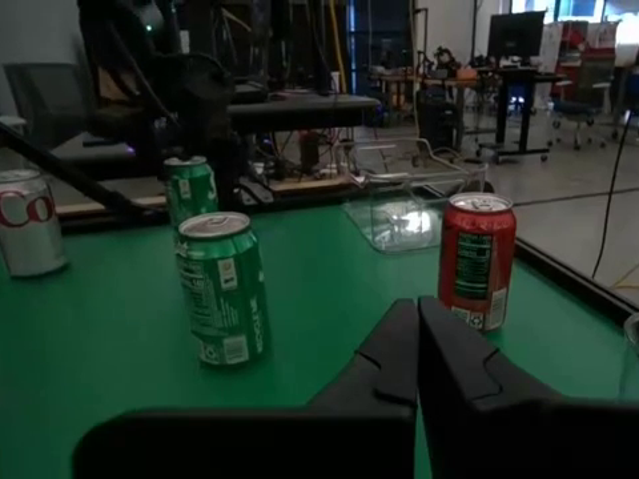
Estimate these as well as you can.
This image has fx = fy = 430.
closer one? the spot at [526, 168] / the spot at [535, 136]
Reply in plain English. In the depth comparison of the spot at [526, 168] and the spot at [535, 136], the closer one is the spot at [526, 168].
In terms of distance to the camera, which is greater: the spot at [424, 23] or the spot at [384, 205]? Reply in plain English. Looking at the spot at [424, 23] and the spot at [384, 205], the one further back is the spot at [424, 23].
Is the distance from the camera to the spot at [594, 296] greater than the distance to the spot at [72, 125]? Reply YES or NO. NO
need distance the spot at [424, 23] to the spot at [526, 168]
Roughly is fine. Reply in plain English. In the real scene, the spot at [424, 23] and the spot at [526, 168] are separated by 1.8 metres, point to point.
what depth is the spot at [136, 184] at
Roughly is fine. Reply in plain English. The distance from the camera to the spot at [136, 184] is 1.0 metres.
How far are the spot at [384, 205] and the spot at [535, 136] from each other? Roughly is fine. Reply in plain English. From the spot at [384, 205] to the spot at [535, 136] it is 4.7 metres.
